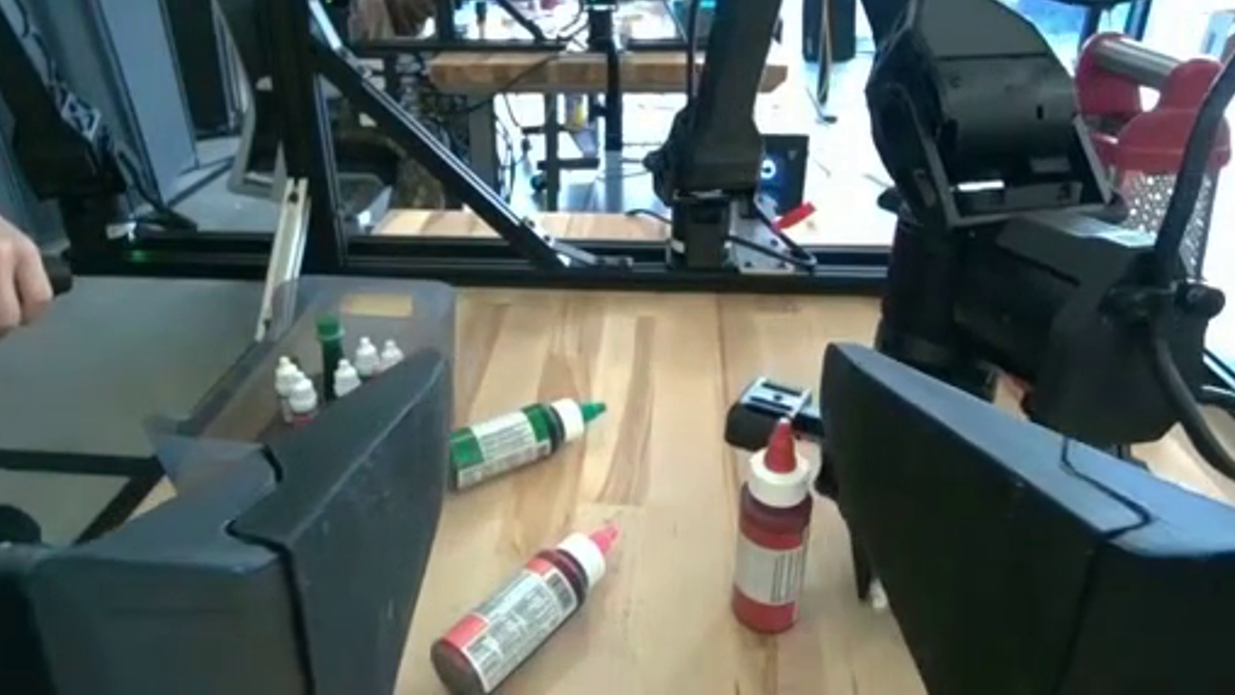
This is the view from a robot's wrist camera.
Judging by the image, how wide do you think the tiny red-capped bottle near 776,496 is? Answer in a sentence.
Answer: It measures about 32 mm.
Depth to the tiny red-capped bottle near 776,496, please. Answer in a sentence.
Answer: The depth is 366 mm.
